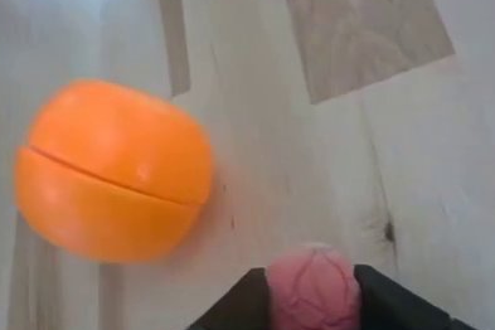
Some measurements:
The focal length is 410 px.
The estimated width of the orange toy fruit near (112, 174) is 4.4 cm.
